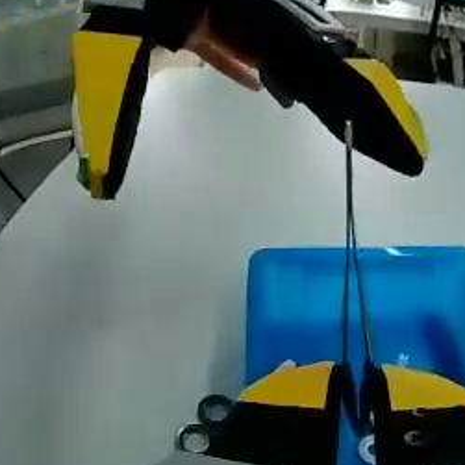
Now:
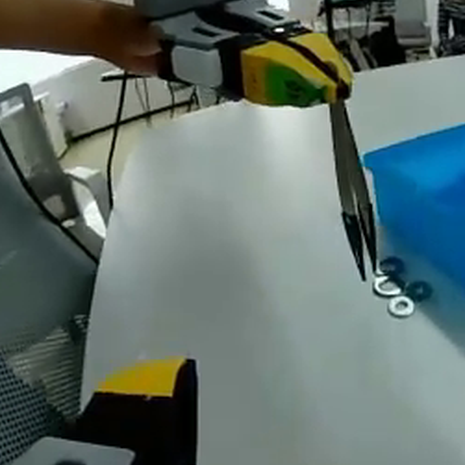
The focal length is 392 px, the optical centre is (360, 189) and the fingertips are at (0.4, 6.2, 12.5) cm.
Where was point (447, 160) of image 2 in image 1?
[403, 287]
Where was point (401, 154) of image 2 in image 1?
[321, 262]
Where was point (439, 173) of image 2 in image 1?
[388, 300]
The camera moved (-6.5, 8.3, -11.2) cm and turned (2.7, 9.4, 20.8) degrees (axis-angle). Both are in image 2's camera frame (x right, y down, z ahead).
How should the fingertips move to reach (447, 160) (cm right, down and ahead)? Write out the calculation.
Same point in image 1: (403, 287)
Lens distortion: small
Without the rotation = (403, 287) rotated by (-2.7, -9.4, -20.8) degrees = (375, 295)
Parallax in y = 295 − 160 = 135 px
Pixels from centre = 295 − 189 = 106 px
Depth = (focal length × move down − pixels from centre × move ahead) ÷ parallax = (392 × 8.3 − 106 × (-11.2)) ÷ 135 = (3253.6 − (-1187.2)) ÷ 135 = 4440.8 ÷ 135 = 32.9 cm
Right of the camera ≈ 7.5 cm
Down from the camera ≈ -2.5 cm
From the fingertips = (right, down, depth) − fingertips = (7.5, -2.5, 32.9) − (0.4, 6.2, 12.5) = (7.1, -8.7, 20.4) cm
Would the fingertips close on that exact spot? no
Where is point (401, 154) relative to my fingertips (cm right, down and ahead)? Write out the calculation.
Same point in image 1: (321, 262)
Lens distortion: small
Without the rotation = (321, 262) rotated by (-2.7, -9.4, -20.8) degrees = (288, 304)
Parallax in y = 304 − 154 = 150 px
Pixels from centre = 304 − 189 = 115 px
Depth = (focal length × move down − pixels from centre × move ahead) ÷ parallax = (392 × 8.3 − 115 × (-11.2)) ÷ 150 = (3253.6 − (-1288)) ÷ 150 = 4541.6 ÷ 150 = 30.3 cm
Right of the camera = (x − centre x) × depth ÷ focal length = (401 − 360) × 30.3 ÷ 392 = 3.2 cm
Down from the camera = (y − centre y) × depth ÷ focal length = (154 − 189) × 30.3 ÷ 392 = -2.7 cm
From the fingertips = (right, down, depth) − fingertips = (3.2, -2.7, 30.3) − (0.4, 6.2, 12.5) = (2.8, -8.9, 17.8) cm
Would the fingertips close on that exact spot? no
